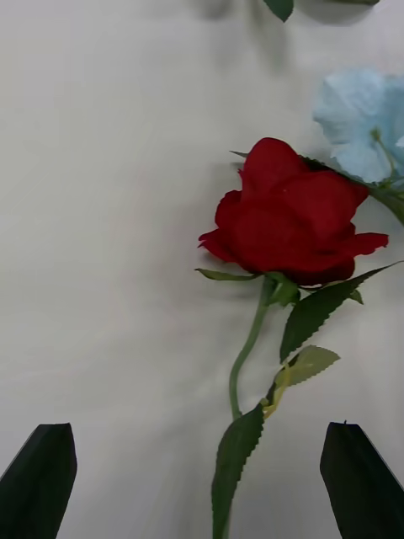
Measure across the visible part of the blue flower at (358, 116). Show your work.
Real size: about 5.3 cm
Opposite edges: (358, 70), (358, 178)
Size in pixels = 178 - 70 = 108 px
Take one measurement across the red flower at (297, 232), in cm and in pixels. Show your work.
Real size: about 5.5 cm
Opposite edges: (276, 271), (332, 170)
Size in pixels = sqrt((332 - 276)^2 + (271 - 170)^2) = 115 px
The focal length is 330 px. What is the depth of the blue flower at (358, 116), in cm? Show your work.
Distance from the camera = focal length * real size / size in pixels = 330 * 5.3 / 108 = 16.2 cm
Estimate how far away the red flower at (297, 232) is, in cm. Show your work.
Distance from the camera = focal length * real size / size in pixels = 330 * 5.5 / 115 = 15.8 cm
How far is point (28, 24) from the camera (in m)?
0.197
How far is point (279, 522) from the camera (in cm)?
19.8
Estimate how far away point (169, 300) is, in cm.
19.8
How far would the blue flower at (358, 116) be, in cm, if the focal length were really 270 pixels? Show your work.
Distance from the camera = focal length * real size / size in pixels = 270 * 5.3 / 108 = 13.2 cm
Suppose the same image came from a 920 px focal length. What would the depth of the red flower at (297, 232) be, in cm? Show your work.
Distance from the camera = focal length * real size / size in pixels = 920 * 5.5 / 115 = 44.0 cm
